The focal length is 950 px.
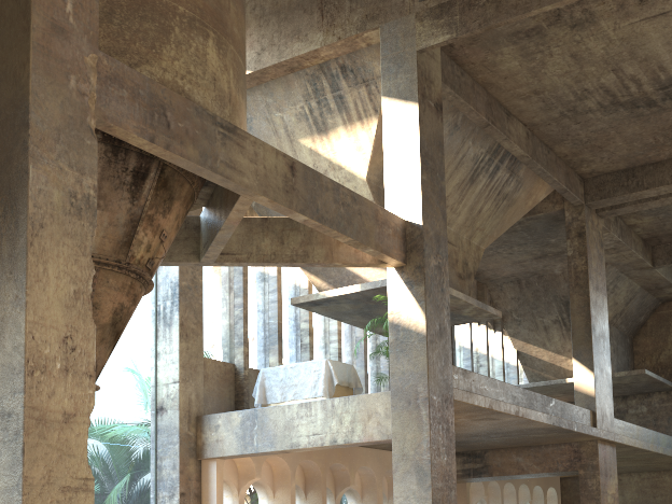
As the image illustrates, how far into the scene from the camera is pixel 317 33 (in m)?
15.4

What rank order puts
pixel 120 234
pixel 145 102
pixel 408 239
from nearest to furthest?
pixel 145 102, pixel 120 234, pixel 408 239

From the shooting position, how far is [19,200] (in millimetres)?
7172

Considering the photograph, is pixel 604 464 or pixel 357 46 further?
pixel 604 464

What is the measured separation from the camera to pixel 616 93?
16.6m

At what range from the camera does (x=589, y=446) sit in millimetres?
18529

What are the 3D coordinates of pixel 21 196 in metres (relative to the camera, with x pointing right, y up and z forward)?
(-2.25, 0.37, 7.17)

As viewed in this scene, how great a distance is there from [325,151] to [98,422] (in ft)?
131

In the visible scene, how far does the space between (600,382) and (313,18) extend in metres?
9.16

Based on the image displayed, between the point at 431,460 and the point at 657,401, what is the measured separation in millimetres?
16763

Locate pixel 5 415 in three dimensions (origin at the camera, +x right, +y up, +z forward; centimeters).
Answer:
(-232, -115, 675)

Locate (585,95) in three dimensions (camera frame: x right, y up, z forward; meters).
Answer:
(4.27, 2.64, 16.71)

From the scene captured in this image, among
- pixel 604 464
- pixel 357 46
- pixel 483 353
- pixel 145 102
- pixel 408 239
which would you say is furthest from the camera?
pixel 483 353

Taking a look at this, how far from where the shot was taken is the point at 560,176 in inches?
749

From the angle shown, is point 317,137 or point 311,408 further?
point 317,137

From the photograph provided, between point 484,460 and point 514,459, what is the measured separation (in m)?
0.71

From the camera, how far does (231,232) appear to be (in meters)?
12.0

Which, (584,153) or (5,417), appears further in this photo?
(584,153)

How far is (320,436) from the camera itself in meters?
14.0

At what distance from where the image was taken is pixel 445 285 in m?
13.6

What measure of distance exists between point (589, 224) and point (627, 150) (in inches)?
75.1

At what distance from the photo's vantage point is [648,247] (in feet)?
79.5

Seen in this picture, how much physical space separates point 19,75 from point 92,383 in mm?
2299
